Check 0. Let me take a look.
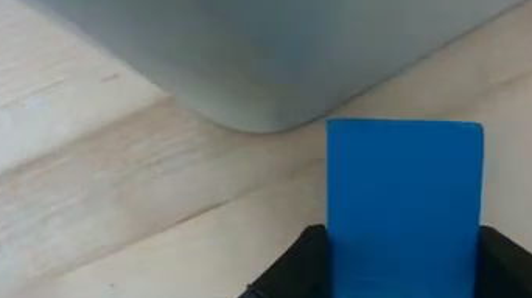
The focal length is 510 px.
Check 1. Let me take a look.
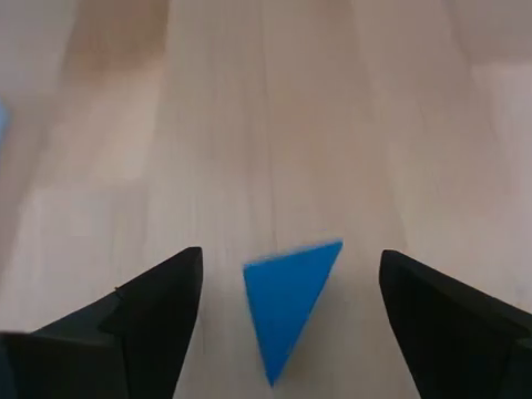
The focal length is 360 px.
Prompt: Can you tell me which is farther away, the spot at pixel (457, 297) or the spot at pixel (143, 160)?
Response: the spot at pixel (143, 160)

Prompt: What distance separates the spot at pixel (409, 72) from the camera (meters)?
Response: 0.163 metres

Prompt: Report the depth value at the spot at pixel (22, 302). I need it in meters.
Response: 0.114 metres

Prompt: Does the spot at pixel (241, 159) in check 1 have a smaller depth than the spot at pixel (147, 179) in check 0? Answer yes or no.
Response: yes

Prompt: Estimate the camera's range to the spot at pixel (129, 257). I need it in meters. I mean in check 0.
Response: 0.159 metres

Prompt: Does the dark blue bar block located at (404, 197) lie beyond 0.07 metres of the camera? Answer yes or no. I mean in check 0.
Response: yes

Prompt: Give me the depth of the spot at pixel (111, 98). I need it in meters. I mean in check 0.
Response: 0.172 metres

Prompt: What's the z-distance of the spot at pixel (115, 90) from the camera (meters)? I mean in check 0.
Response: 0.173 metres

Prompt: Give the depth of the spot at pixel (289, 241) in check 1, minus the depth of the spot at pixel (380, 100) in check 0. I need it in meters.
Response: -0.024 metres

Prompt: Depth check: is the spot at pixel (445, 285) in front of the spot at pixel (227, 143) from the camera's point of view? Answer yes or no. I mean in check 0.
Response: yes

